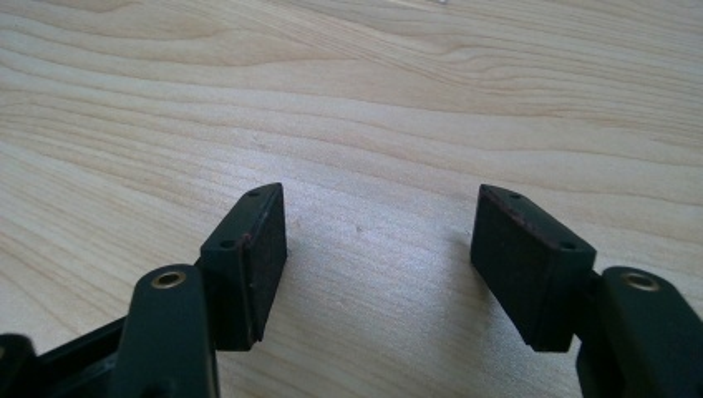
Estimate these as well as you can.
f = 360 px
In the actual world, the spot at <362, 90> is how far from the spot at <130, 256>? Around 10.0 cm, point to point.
In the actual world, the spot at <121, 138> is how far from the spot at <148, 189>? Around 2.7 cm, point to point.
In the actual world, the spot at <257, 231> is how far from the spot at <347, 216>? Around 4.8 cm, point to point.
Hey, which is nearer the camera, the spot at <121, 138> or the spot at <130, 256>? The spot at <130, 256> is the nearer one.
